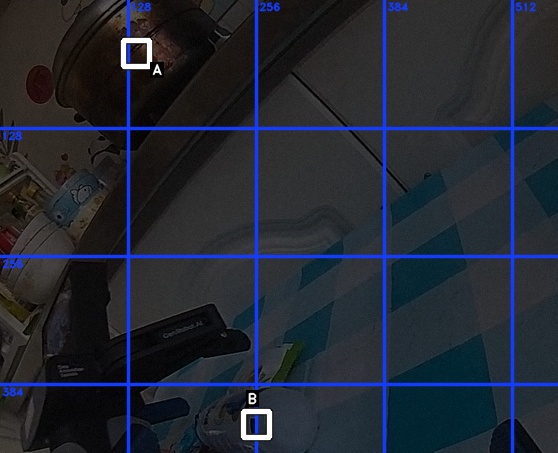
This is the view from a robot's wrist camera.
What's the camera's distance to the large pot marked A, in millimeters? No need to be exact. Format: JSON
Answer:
{"result_mm": 559}
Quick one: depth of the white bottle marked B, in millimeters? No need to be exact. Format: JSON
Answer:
{"result_mm": 209}
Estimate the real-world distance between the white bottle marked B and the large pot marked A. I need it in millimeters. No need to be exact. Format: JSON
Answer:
{"result_mm": 530}
